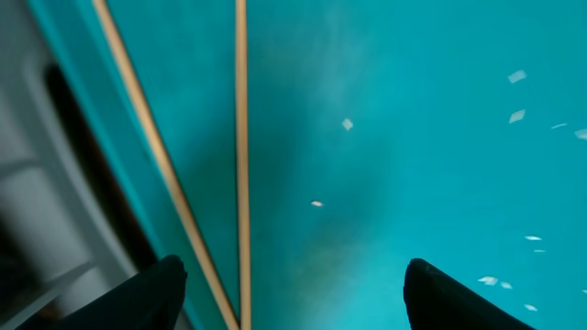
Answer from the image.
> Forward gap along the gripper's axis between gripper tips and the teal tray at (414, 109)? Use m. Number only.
0.104
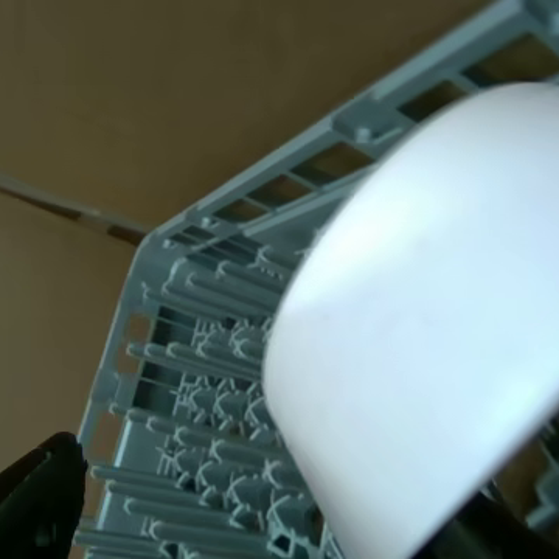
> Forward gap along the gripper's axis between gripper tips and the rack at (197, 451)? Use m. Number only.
0.247
